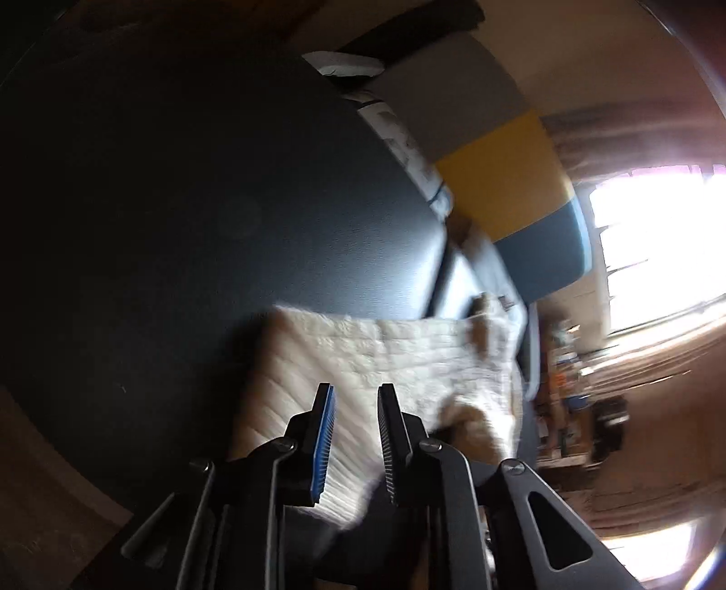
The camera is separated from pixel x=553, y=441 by 156.7 cm.
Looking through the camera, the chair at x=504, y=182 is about 83.6 cm away.
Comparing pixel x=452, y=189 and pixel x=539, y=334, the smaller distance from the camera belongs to pixel x=452, y=189.
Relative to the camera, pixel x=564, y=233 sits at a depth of 90.5 cm.
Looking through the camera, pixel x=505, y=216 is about 92.1 cm away.
